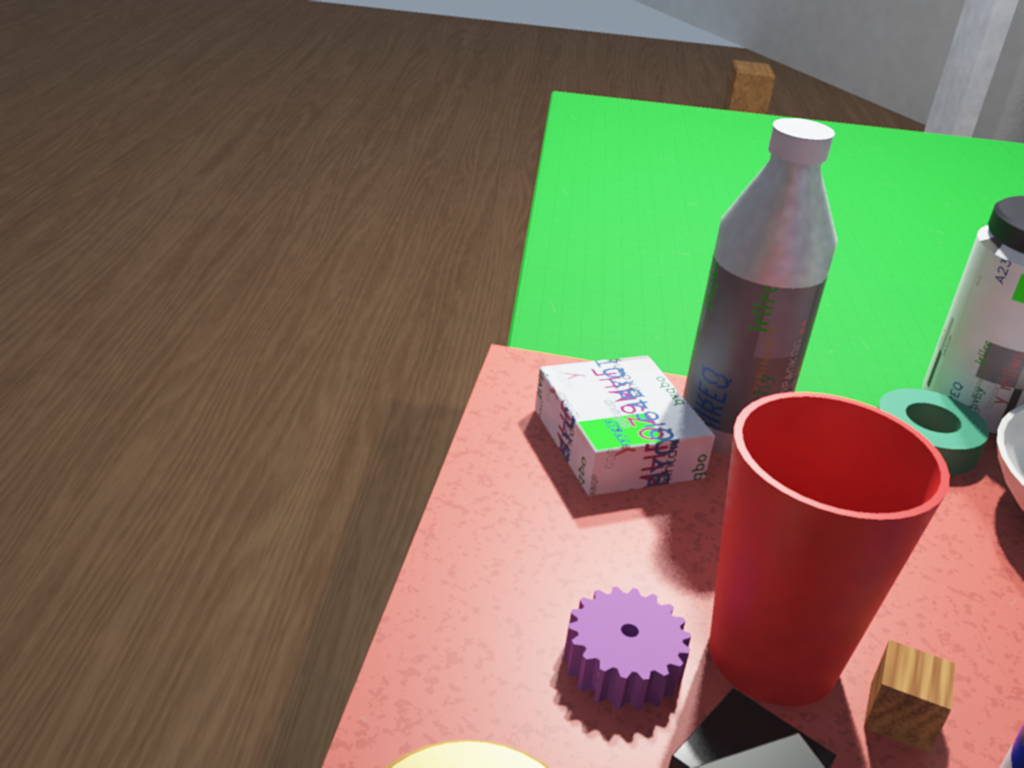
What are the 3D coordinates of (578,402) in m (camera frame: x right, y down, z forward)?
(0.037, 0.010, 0.548)

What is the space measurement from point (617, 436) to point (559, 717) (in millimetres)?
164

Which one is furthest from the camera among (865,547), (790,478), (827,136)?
(827,136)

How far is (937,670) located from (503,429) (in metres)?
0.260

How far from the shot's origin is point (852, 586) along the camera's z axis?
372 mm

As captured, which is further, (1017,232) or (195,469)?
(195,469)

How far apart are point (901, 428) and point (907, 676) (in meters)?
0.101

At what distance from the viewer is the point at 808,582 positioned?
0.374m

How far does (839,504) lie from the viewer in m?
0.431

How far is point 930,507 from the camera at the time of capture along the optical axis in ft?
1.174

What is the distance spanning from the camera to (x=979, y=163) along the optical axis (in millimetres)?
1067

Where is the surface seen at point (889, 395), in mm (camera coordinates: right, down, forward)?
(229, 7, 605)

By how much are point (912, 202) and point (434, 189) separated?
2.048 metres

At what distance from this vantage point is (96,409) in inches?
72.27

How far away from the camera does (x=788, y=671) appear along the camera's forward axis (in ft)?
1.333

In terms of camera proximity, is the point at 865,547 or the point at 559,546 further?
the point at 559,546

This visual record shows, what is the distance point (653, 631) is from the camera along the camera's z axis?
0.424 metres
